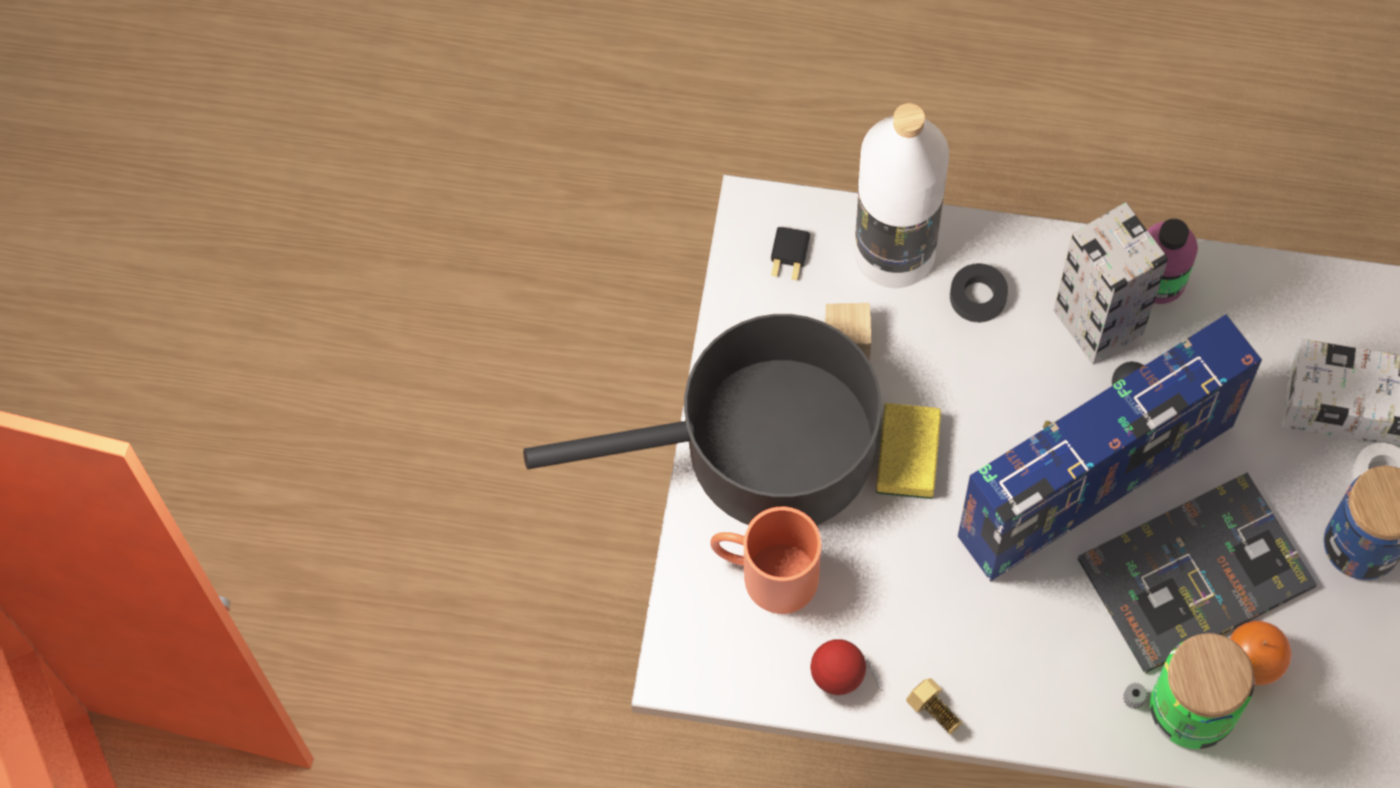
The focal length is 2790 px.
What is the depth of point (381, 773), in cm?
367.6
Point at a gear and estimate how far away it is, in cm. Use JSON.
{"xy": [1136, 691], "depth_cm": 281.4}
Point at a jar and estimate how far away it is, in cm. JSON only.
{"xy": [1202, 691], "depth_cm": 269.5}
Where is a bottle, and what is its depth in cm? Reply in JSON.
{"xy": [900, 198], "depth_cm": 279.3}
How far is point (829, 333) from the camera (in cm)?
286.8
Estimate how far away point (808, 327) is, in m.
2.878
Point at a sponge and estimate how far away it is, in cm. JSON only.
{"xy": [908, 451], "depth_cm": 289.4}
